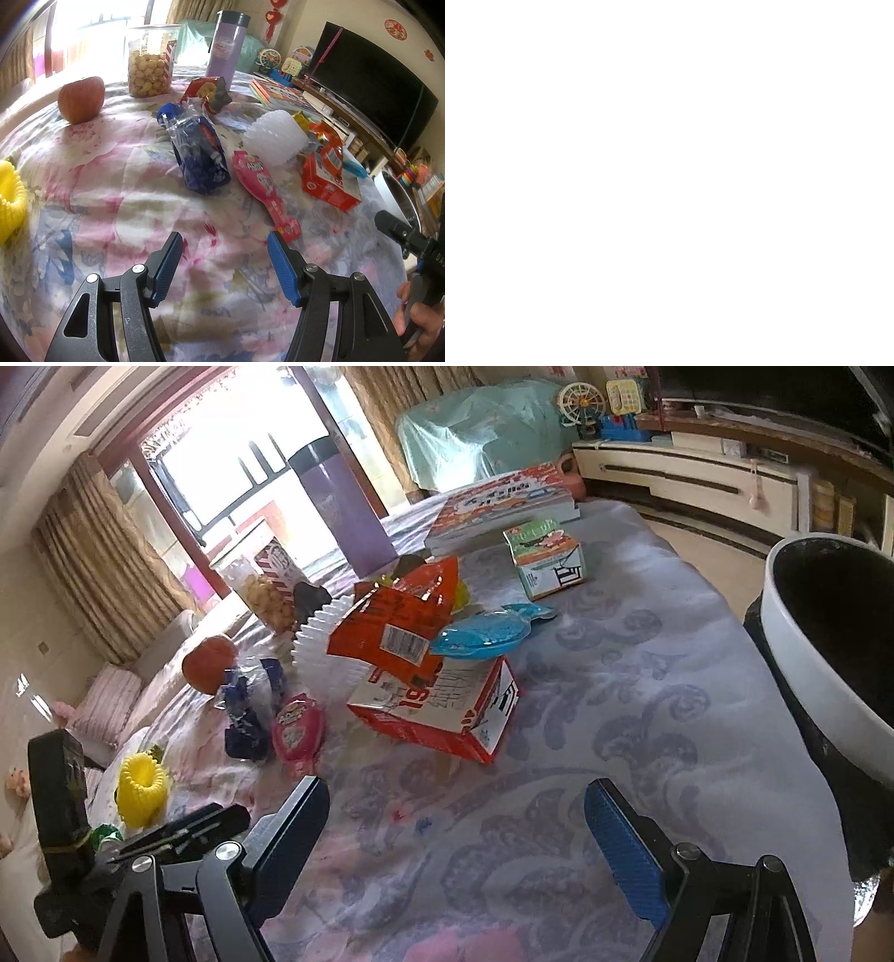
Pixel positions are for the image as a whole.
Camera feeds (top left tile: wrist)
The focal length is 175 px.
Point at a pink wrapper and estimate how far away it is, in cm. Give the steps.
Position in the image: (262, 186)
Endpoints: (235, 150), (299, 236)
Apparent span = sqrt((299 - 235)**2 + (236 - 150)**2) = 107 px
True span ~ 11.1 cm
Distance = focal length * true span / apparent span = 175 * 11.1 / 107 = 18.2 cm
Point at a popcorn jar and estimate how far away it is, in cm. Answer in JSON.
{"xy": [151, 61], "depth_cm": 22.6}
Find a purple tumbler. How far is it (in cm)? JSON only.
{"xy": [226, 47], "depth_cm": 25.0}
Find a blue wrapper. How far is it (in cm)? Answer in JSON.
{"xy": [199, 150], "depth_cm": 14.2}
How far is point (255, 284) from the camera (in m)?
0.125
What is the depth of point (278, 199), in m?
0.172
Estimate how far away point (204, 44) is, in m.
1.095
